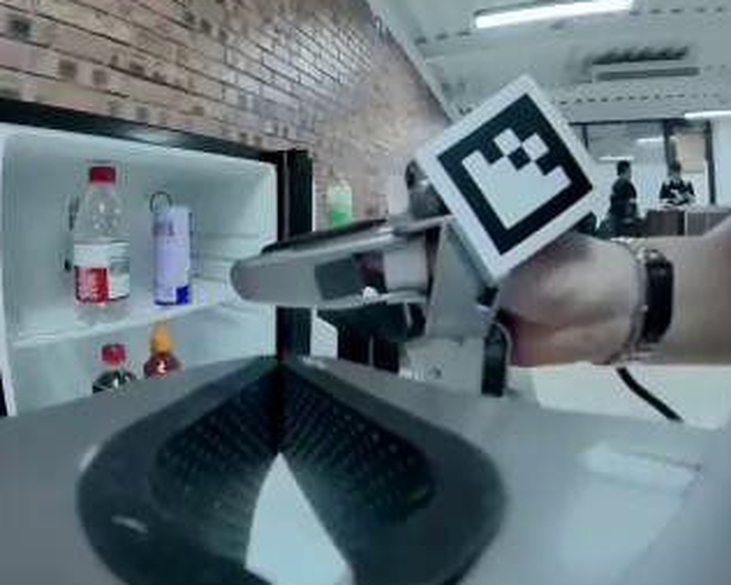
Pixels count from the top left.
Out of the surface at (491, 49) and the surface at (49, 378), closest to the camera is the surface at (49, 378).
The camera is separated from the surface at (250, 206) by 0.506 m.
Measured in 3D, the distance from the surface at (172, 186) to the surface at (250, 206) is 0.170 m.
